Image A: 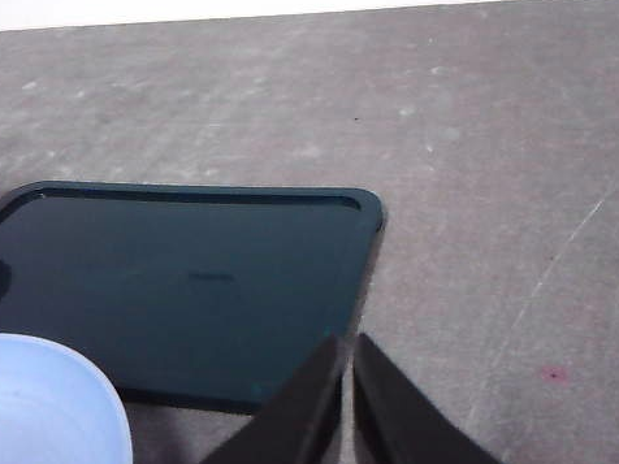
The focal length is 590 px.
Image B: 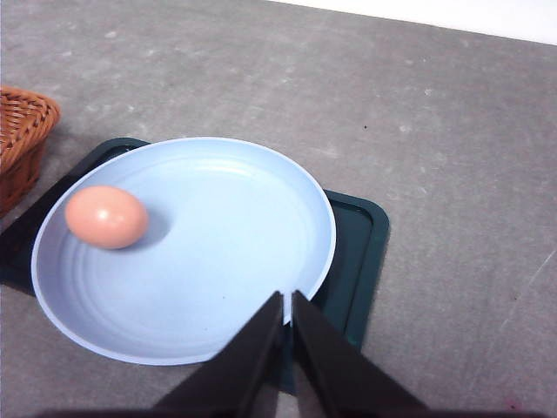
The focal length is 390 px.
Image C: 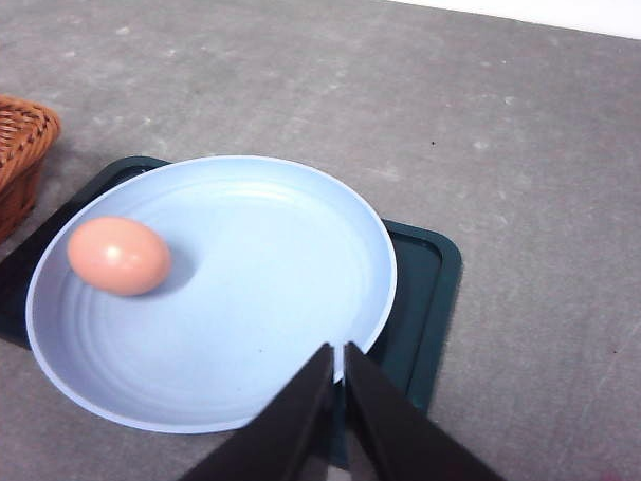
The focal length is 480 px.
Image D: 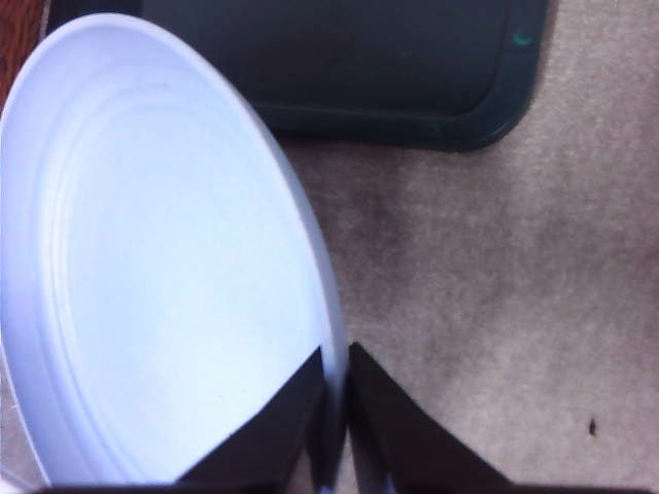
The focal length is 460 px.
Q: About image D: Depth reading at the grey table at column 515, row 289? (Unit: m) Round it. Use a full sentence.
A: The grey table at column 515, row 289 sits 0.17 metres from the camera.
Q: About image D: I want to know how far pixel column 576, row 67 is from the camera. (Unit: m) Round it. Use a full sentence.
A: Measured from the camera, pixel column 576, row 67 is 0.16 metres away.
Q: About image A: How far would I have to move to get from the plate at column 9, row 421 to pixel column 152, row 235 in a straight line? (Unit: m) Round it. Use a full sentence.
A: The estimated distance from pixel column 152, row 235 to the plate at column 9, row 421 is 0.13 metres.
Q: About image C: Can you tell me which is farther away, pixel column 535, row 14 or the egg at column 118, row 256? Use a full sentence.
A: When pixel column 535, row 14 and the egg at column 118, row 256 are compared by camera distance, the farther is pixel column 535, row 14.
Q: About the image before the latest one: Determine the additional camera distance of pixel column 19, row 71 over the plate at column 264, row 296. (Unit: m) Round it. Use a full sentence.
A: Depth-wise, pixel column 19, row 71 exceeds the plate at column 264, row 296 by 0.20 metres.
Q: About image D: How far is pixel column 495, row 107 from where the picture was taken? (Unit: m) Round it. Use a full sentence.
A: From the lens, pixel column 495, row 107 is about 0.17 metres away.
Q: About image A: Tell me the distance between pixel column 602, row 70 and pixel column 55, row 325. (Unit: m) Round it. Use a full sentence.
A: distance from pixel column 602, row 70 to pixel column 55, row 325 is roughly 0.44 metres
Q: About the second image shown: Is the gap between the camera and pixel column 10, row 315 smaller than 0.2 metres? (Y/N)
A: N.
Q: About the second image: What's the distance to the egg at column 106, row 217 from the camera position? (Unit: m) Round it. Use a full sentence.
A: The estimated depth of the egg at column 106, row 217 from the camera is 0.26 metres.
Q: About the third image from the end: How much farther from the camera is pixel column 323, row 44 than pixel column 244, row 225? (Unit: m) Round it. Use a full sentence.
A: With pixel column 244, row 225 set to zero depth, pixel column 323, row 44 sits at 0.23 metres.
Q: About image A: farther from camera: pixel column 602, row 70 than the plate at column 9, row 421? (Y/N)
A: Y.
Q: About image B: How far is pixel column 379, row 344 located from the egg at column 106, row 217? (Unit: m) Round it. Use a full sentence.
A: The distance separating pixel column 379, row 344 and the egg at column 106, row 217 is roughly 0.19 metres.
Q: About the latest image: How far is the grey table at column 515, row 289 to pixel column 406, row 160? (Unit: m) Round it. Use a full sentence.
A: The vector from the grey table at column 515, row 289 to pixel column 406, row 160 has a length of 0.06 metres.
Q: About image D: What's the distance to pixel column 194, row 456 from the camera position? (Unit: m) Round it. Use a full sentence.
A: As far as I can tell, pixel column 194, row 456 is 0.17 metres from the camera.
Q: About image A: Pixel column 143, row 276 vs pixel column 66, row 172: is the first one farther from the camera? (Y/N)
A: N.
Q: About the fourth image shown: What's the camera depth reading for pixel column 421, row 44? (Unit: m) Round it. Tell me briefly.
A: The depth of pixel column 421, row 44 is 0.18 metres.
